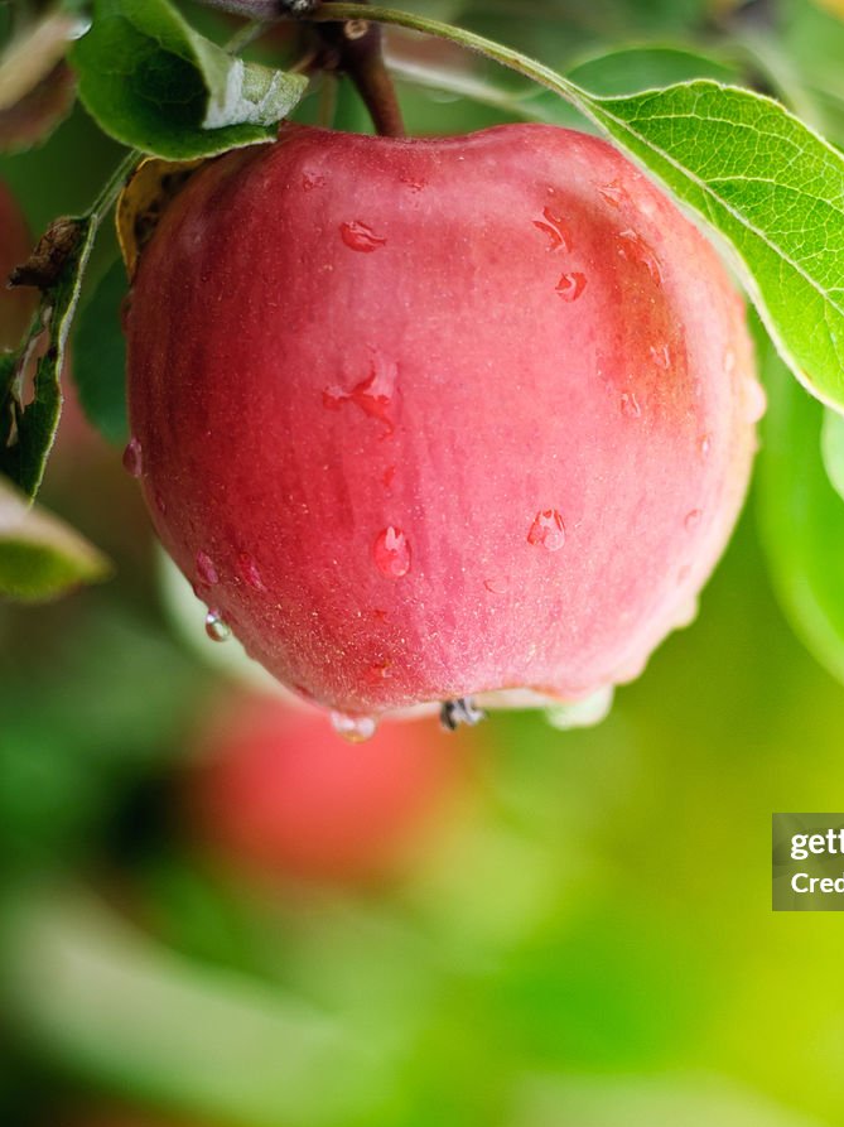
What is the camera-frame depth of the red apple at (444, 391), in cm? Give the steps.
Edges: (129, 411), (763, 411)
True span across the line of sight ~ 6.7 cm
Span in the image = 763 - 129 = 634 px
Focal length ~ 4660 px
Distance from the camera = focal length * true span / span in the image = 4660 * 6.7 / 634 = 49.2 cm
